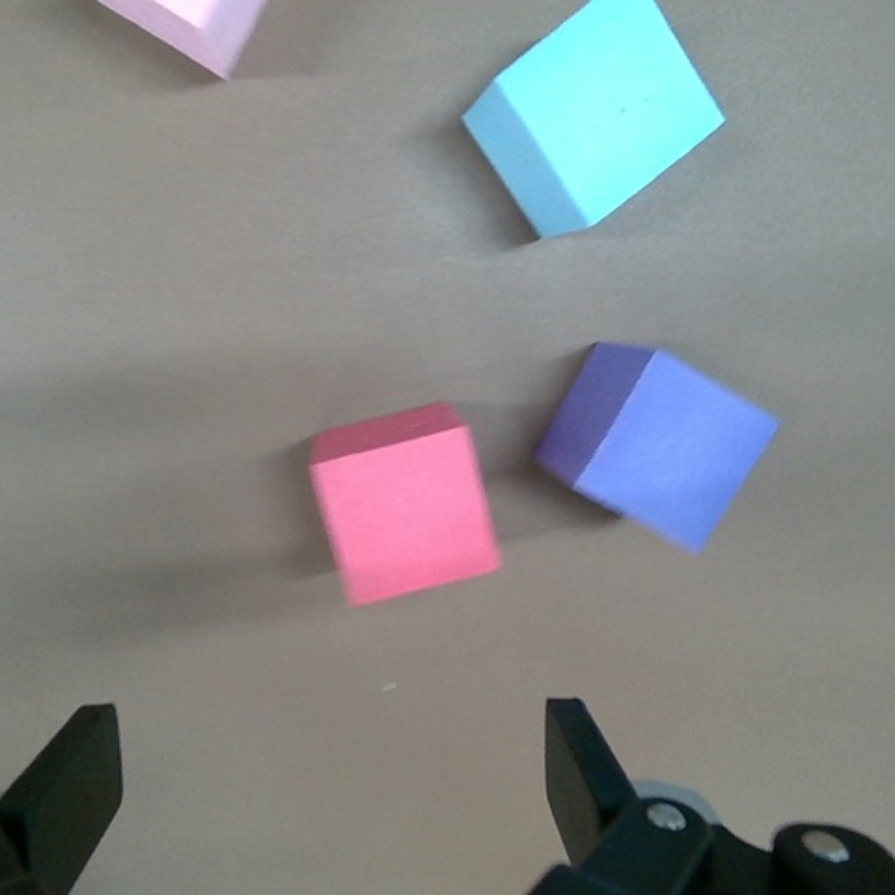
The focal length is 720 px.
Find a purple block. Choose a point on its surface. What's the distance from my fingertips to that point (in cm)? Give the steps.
Where the fingertips would meet: at (333, 713), depth ~ 16.4 cm
Purple block: at (657, 446), depth ~ 27.3 cm
Forward = object depth - fingertip depth = 27.3 - 16.4 = 10.9 cm
Right of the fingertips ~ 11.6 cm
Down from the fingertips ~ -6.1 cm
Total distance = sqrt(forward**2 + right**2 + down**2) = sqrt(10.9**2 + 11.6**2 + (-6.1)**2) = 17.0 cm
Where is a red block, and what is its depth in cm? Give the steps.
Position in the image: (405, 509)
Opposite edges: (324, 523), (481, 482)
Size in the image = sqrt((481 - 324)**2 + (523 - 482)**2) = 162 px
Real size ~ 6.2 cm
Distance = focal length * real size / size in the image = 720 * 6.2 / 162 = 27.6 cm
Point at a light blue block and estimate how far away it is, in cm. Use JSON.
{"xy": [595, 112], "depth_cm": 24.6}
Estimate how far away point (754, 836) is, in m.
0.385
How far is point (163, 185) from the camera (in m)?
0.298
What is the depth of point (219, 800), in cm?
36.2
